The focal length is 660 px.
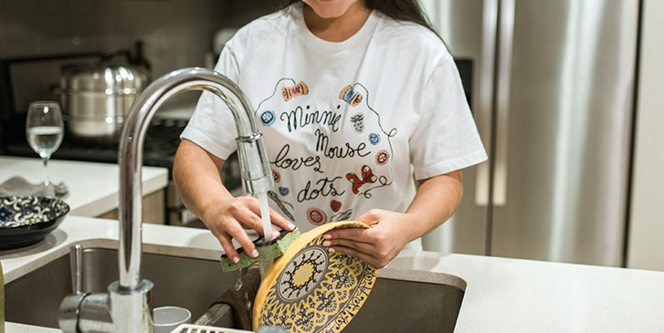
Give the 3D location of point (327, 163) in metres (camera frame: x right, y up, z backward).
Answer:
(-0.01, 0.00, -1.20)

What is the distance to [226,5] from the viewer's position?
3452 millimetres

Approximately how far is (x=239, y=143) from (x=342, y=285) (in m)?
0.31

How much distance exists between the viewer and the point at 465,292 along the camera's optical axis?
0.98m

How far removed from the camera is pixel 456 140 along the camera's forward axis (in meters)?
1.13

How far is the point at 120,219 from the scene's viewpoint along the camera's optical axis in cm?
62

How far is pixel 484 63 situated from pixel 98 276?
153cm

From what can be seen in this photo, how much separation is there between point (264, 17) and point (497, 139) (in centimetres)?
126

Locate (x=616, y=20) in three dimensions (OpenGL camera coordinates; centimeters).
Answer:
(94, 48, -217)

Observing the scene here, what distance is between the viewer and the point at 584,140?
2.25 m

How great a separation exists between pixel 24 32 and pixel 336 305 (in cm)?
168

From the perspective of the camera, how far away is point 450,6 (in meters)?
2.26

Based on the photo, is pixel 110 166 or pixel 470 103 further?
pixel 470 103

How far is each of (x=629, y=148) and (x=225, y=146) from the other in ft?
5.31

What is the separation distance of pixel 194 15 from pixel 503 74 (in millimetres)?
1557

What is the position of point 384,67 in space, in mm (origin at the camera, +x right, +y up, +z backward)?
(95, 177, -1185)

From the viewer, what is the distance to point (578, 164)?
2269 millimetres

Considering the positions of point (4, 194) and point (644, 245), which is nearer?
point (4, 194)

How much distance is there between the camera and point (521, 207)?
2.33 m

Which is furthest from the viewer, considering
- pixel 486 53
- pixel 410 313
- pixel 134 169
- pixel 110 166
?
pixel 486 53

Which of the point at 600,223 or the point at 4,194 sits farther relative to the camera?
the point at 600,223

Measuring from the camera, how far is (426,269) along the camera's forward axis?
1.06 m

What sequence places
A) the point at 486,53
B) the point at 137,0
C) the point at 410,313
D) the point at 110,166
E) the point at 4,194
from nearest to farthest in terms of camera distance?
the point at 410,313 < the point at 4,194 < the point at 110,166 < the point at 486,53 < the point at 137,0
